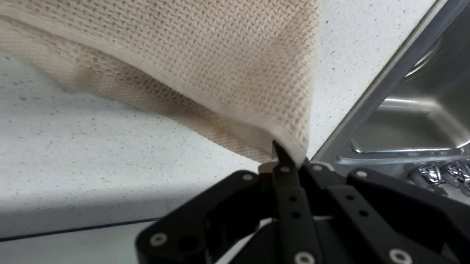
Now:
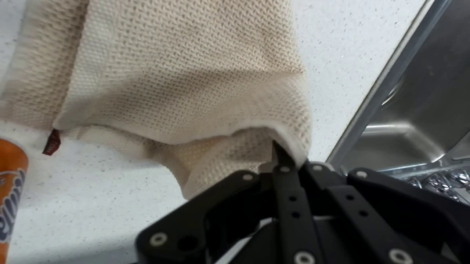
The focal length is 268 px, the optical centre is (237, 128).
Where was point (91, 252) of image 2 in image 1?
[32, 208]
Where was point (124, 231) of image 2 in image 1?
[72, 186]
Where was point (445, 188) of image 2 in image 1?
[466, 179]
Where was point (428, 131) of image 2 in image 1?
[457, 112]
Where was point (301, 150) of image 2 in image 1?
moved
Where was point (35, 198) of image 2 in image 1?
out of view
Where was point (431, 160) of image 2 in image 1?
[456, 146]
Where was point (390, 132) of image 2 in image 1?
[412, 109]
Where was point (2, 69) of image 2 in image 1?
out of view
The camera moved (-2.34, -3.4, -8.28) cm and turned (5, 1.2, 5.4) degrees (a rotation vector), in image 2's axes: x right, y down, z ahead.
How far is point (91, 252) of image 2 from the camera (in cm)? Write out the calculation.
Match in image 1: (32, 208)
Lens distortion: small
Corrected for the turn = (32, 208) rotated by (-5, -1.2, -5.4) degrees = (26, 256)
Disparity in x = 26 − 91 = -65 px
Pixels from centre = 26 − 237 = -211 px
Depth = (focal length × move right − pixels from centre × move ahead) ÷ disparity = (268 × (-2.34) − (-211) × (-8.28)) ÷ (-65) = (-627.12 − 1747.08) ÷ (-65) = -2374.2 ÷ (-65) = 36.5 cm
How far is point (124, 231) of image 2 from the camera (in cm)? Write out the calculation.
Match in image 1: (72, 186)
Lens distortion: small
Corrected for the turn = (72, 186) rotated by (-5, -1.2, -5.4) degrees = (67, 228)
Disparity in x = 67 − 124 = -57 px
Pixels from centre = 67 − 237 = -170 px
Depth = (focal length × move right − pixels from centre × move ahead) ÷ disparity = (268 × (-2.34) − (-170) × (-8.28)) ÷ (-57) = (-627.12 − 1407.6) ÷ (-57) = -2034.72 ÷ (-57) = 35.7 cm
